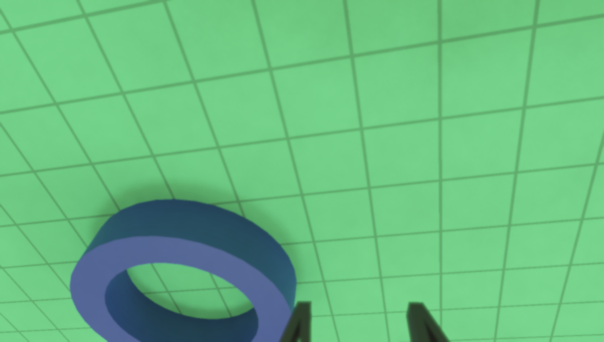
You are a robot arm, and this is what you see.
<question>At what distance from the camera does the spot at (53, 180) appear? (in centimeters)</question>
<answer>18.9 cm</answer>
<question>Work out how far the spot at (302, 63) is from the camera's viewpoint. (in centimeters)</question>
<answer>14.7 cm</answer>
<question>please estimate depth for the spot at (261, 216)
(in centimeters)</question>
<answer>19.2 cm</answer>
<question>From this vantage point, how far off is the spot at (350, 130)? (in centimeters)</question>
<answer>16.1 cm</answer>
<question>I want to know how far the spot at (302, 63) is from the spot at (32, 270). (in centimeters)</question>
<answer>19.6 cm</answer>
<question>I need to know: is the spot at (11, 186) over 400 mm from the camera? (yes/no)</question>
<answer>no</answer>
